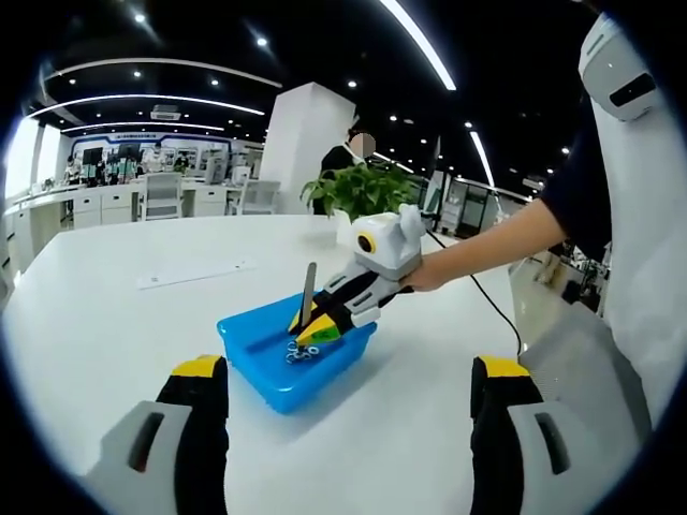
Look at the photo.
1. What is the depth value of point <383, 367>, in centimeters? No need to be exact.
28 cm or so.
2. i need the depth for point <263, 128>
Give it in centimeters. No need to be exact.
Looks like 486 cm.
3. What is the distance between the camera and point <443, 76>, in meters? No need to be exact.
Its depth is about 1.80 m.
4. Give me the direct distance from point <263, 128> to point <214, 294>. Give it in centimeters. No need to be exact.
Estimated: 599 cm.
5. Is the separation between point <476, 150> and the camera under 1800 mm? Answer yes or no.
no
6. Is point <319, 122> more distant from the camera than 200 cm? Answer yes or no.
yes
